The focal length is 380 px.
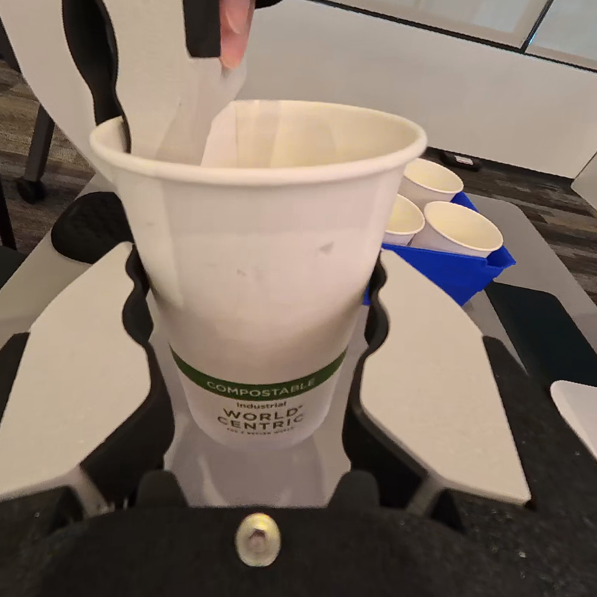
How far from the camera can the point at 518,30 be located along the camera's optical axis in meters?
2.492

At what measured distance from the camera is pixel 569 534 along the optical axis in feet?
0.196

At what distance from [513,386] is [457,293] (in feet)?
1.342

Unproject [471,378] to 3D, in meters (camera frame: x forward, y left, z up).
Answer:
(0.082, -0.034, -0.016)

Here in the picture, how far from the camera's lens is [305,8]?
2.290m

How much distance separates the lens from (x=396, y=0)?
7.670ft

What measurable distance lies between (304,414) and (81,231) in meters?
0.393

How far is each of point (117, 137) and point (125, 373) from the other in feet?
0.228

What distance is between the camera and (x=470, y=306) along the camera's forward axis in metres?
0.529

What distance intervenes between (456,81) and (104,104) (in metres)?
3.130

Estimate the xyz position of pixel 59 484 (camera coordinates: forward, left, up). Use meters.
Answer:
(0.057, 0.037, -0.028)

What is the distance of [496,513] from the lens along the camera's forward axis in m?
0.061

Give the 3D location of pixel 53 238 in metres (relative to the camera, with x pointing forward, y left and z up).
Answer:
(0.402, 0.280, 0.070)

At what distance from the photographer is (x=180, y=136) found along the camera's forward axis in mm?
103

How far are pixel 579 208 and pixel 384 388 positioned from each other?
3.577 m

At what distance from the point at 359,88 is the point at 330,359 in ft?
9.685

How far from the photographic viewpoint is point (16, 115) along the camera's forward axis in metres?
1.926

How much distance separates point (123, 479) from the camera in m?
0.066

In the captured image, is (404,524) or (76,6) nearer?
(404,524)
